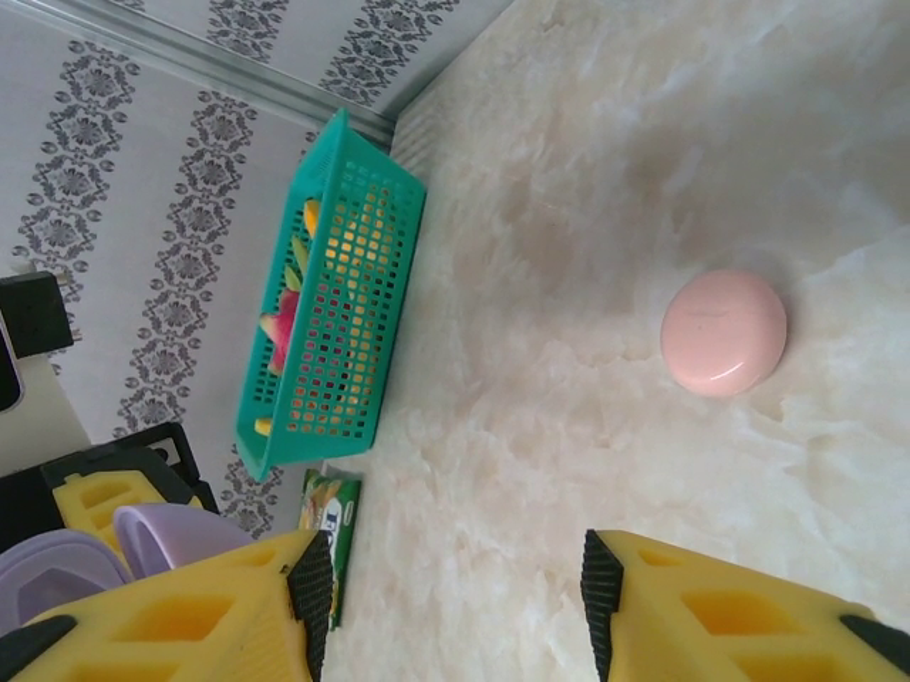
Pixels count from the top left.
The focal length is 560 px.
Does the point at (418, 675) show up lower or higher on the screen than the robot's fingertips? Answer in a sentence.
The point at (418, 675) is lower in the picture.

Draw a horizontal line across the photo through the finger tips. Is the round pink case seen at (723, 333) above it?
Yes.

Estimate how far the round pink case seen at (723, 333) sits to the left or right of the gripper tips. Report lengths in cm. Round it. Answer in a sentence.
It comes to 10 cm right.

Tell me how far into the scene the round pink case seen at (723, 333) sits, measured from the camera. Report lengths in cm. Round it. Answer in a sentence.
That's 20 cm.

